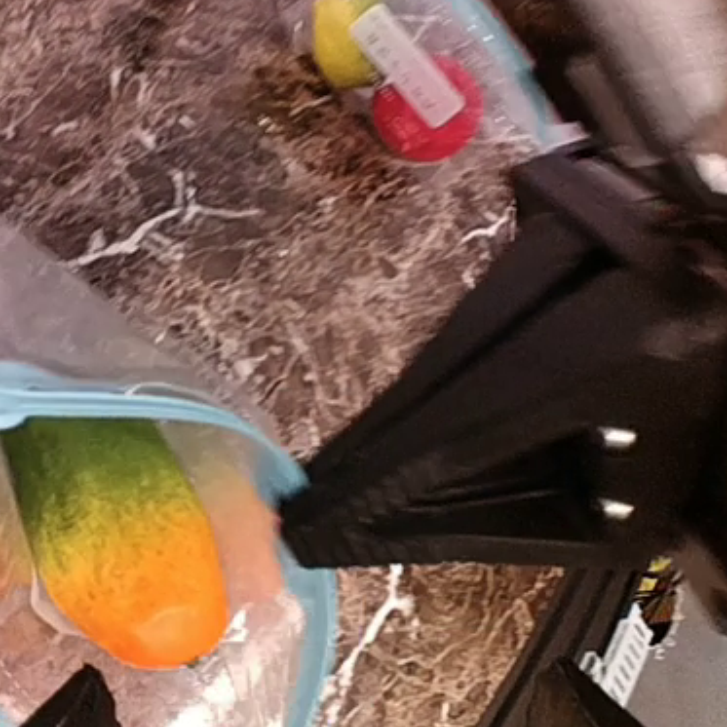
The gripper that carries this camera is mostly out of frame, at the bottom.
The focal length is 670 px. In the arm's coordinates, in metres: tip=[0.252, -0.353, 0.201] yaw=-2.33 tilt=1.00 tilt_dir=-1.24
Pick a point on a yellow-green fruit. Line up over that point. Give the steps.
Yellow-green fruit: pixel (342, 63)
Spot straight below the gripper: (49, 649)
Gap right in the image ≈ 0.128 m
Gap up in the image ≈ 0.353 m
Image right, in the arm's axes = (cos(yaw), sin(yaw)) = (cos(-2.33), sin(-2.33)) = (-0.688, -0.725)
Image up, in the arm's axes = (-sin(yaw), cos(yaw)) = (0.725, -0.688)
Move = gap right · image right + gap up · image up = 0.128 · (-0.688, -0.725) + 0.353 · (0.725, -0.688) = (0.168, -0.336) m
New position = tip + move = (0.252, -0.353) + (0.168, -0.336) = (0.420, -0.689) m
Distance to move = √(0.168² + (-0.336)²) = 0.376 m
Lined up to begin with (within 0.02 m)? 0.376 ≥ 0.02, so no
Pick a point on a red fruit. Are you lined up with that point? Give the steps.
Red fruit: pixel (412, 139)
Spot straight below the gripper: (49, 649)
Gap right in the image ≈ 0.186 m
Gap up in the image ≈ 0.316 m
Image right, in the arm's axes = (cos(yaw), sin(yaw)) = (cos(-2.33), sin(-2.33)) = (-0.688, -0.725)
Image up, in the arm's axes = (-sin(yaw), cos(yaw)) = (0.725, -0.688)
Move = gap right · image right + gap up · image up = 0.186 · (-0.688, -0.725) + 0.316 · (0.725, -0.688) = (0.101, -0.352) m
New position = tip + move = (0.252, -0.353) + (0.101, -0.352) = (0.353, -0.705) m
Distance to move = √(0.101² + (-0.352)²) = 0.366 m
Lined up (within 0.02 m)? 0.366 ≥ 0.02, so no
